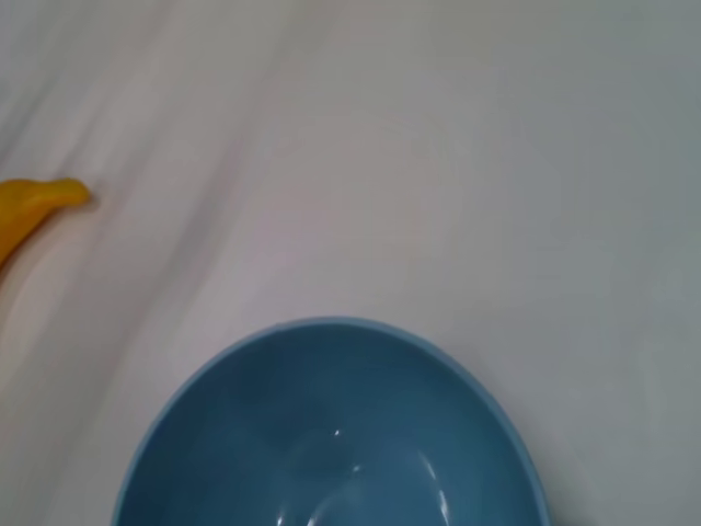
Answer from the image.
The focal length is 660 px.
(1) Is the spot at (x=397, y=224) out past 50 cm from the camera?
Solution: No.
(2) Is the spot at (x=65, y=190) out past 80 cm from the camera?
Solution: No.
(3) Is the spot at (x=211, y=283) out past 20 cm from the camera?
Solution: Yes.
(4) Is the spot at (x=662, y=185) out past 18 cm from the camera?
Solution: Yes.
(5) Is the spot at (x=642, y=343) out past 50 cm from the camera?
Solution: No.
